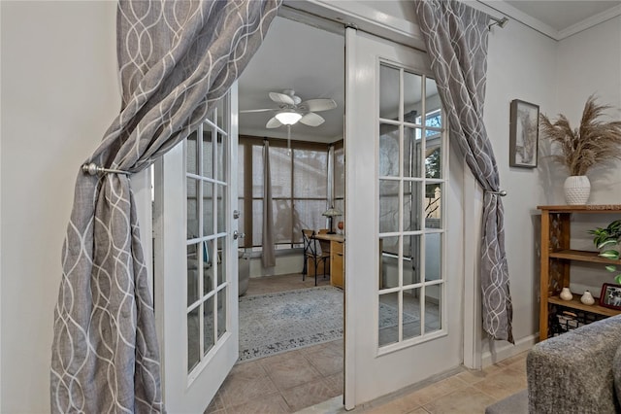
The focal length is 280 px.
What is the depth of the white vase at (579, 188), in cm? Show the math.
Edge pixels: (577, 175), (577, 205)
Actual size ~ 21.9 cm
Size in pixels = 205 - 175 = 30 px
Distance = focal length * actual size / size in pixels = 280 * 21.9 / 30 = 204.4 cm
